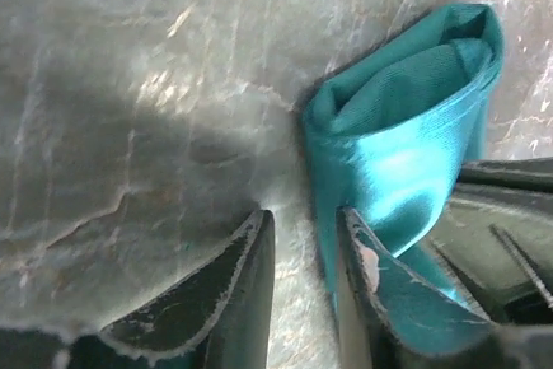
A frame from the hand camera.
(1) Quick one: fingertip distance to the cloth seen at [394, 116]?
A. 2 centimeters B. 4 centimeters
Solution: B
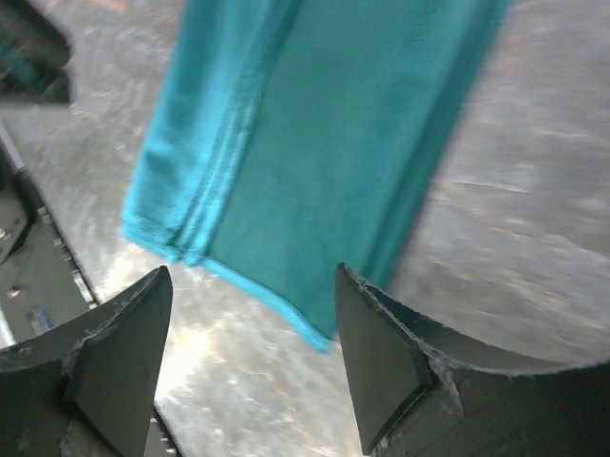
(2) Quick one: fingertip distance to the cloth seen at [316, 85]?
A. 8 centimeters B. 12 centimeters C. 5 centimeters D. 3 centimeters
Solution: B
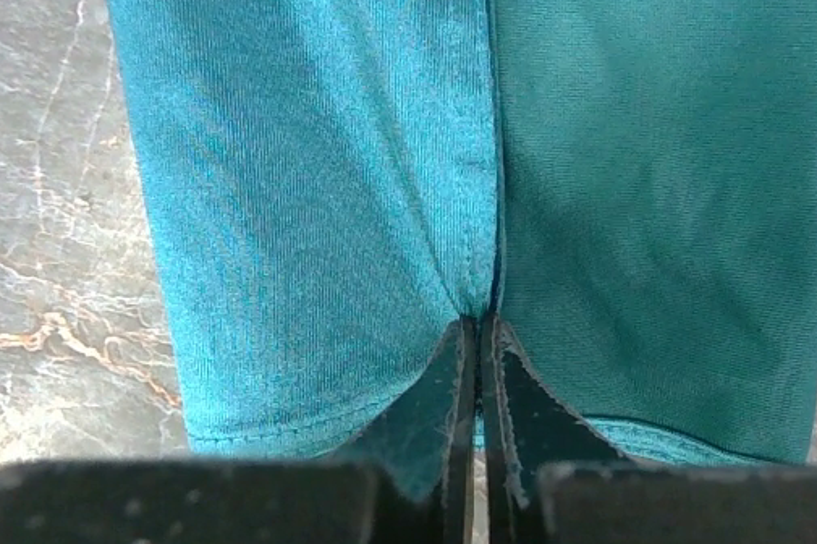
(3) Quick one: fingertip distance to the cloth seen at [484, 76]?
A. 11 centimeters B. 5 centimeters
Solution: B
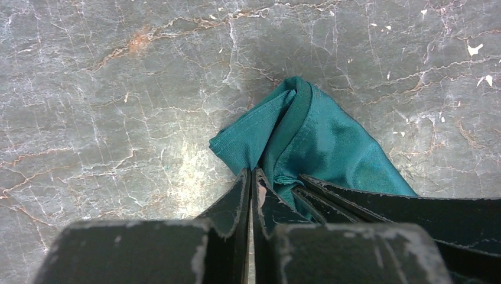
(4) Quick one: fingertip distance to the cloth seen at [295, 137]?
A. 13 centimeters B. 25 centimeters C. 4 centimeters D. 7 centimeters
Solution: C
